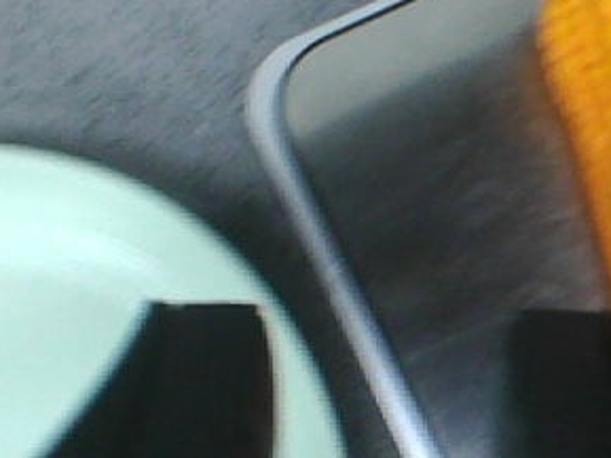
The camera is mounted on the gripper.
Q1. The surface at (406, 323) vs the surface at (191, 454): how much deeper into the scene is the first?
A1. 172 millimetres.

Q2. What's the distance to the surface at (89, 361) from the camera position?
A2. 280 millimetres.

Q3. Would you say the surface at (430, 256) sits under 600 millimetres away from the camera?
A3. Yes.

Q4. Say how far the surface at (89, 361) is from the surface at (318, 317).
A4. 60 millimetres.

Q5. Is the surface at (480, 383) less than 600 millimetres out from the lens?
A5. Yes.

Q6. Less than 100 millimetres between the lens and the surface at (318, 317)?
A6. No.

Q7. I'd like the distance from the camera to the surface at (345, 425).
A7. 272 millimetres.

